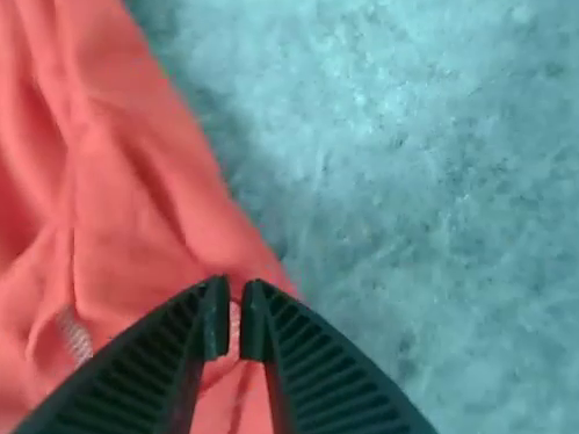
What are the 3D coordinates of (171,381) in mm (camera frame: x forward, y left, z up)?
(96, 22, -30)

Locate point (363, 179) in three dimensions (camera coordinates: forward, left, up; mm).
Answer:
(168, -24, 12)

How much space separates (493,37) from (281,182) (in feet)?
0.255

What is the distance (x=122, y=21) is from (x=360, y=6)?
0.068m

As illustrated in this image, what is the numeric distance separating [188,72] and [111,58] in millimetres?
24

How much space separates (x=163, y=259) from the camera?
149 mm

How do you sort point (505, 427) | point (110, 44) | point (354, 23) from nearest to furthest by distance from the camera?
point (110, 44), point (354, 23), point (505, 427)

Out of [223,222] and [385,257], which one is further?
[385,257]

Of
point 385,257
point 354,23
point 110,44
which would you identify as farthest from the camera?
point 385,257

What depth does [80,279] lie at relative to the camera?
14.5 cm

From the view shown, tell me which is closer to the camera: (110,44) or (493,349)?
(110,44)

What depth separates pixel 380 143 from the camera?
0.541 ft

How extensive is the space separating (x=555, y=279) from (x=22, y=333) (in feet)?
0.574

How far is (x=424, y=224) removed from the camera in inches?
6.90

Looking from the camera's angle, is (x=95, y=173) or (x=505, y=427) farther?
(x=505, y=427)

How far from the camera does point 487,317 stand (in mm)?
189

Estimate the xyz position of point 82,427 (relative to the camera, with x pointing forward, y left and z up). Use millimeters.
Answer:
(82, 32, -33)

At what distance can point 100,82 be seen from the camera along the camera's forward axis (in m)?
0.134

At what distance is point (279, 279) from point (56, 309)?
0.064 metres

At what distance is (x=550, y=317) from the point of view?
192 mm

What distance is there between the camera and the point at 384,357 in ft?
0.618

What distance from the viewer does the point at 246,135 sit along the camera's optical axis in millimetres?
159

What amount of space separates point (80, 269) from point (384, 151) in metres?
0.098
